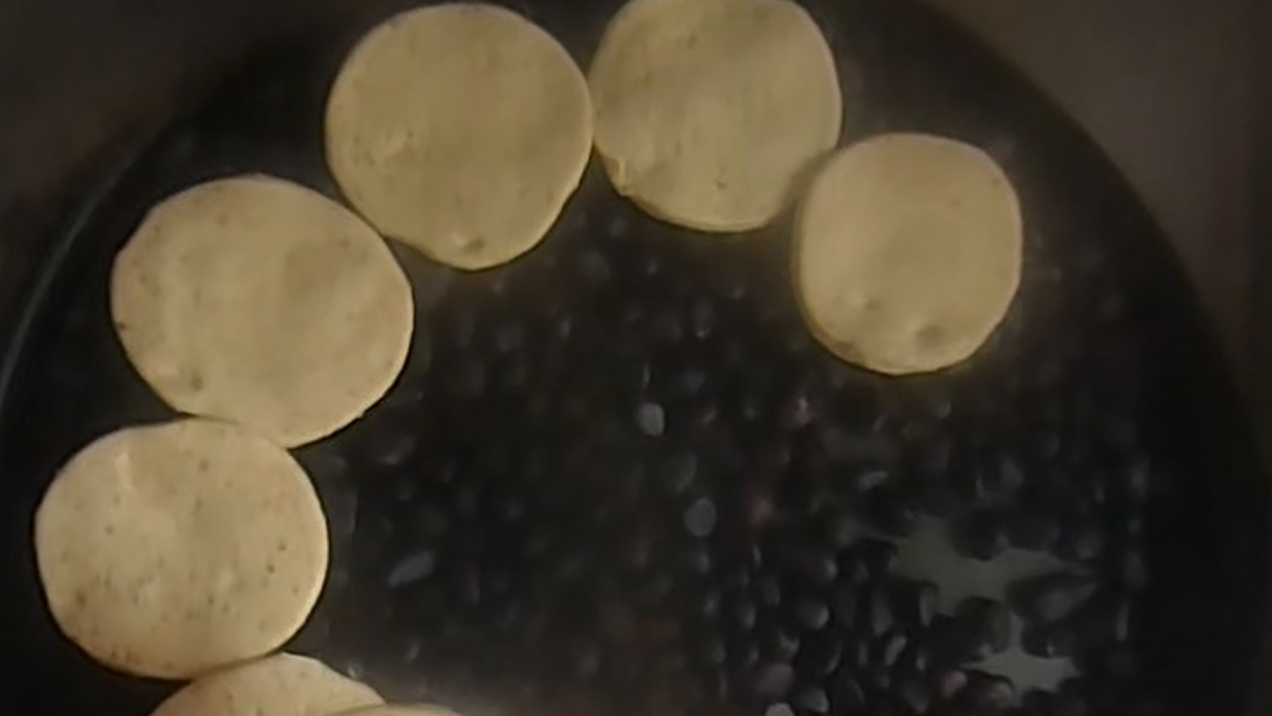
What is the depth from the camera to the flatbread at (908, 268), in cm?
53.9
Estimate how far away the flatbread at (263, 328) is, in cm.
49.5
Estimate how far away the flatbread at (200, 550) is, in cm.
47.0
